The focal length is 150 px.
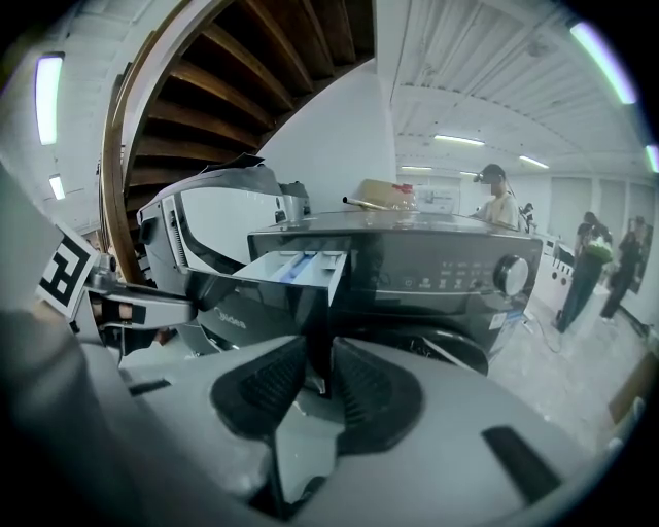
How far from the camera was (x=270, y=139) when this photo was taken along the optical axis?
130.0 cm

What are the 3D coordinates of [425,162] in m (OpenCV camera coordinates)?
(2.871, -2.885, 3.515)

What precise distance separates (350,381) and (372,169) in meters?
1.742

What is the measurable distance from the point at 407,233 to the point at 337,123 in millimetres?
1688

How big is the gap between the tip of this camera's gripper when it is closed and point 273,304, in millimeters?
39

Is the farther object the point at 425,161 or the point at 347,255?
the point at 425,161

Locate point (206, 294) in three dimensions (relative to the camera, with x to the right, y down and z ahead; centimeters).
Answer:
(-12.3, 3.3, 13.7)

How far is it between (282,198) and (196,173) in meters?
1.167

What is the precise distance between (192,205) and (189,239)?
0.116 metres

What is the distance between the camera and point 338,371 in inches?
3.78

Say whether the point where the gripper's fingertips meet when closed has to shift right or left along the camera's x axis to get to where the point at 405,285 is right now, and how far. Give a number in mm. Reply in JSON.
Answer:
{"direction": "right", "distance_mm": 126}

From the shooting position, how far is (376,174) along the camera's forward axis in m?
1.426

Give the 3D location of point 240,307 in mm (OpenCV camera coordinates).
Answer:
(-74, 39, 124)

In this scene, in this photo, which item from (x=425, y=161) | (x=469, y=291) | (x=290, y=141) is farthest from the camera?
(x=425, y=161)

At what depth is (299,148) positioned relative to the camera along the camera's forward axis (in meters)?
1.336

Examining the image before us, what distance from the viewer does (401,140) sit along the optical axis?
2954 mm

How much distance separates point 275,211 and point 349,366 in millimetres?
631

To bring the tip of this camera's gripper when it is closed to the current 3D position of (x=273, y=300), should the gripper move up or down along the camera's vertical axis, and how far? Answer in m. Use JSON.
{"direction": "up", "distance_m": 0.026}

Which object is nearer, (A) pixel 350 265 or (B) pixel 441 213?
(A) pixel 350 265

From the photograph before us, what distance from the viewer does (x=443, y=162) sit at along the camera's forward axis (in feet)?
10.852

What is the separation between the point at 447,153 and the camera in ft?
9.700

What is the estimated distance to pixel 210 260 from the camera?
0.464 metres

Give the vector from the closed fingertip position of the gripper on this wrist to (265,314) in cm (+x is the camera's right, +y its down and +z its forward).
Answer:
(-4.1, -1.2, 0.9)

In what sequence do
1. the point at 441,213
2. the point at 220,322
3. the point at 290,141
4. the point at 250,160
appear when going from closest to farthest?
1. the point at 220,322
2. the point at 441,213
3. the point at 250,160
4. the point at 290,141

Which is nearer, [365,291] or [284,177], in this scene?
[365,291]

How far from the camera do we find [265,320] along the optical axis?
0.118 m

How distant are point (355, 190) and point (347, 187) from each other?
0.090 meters
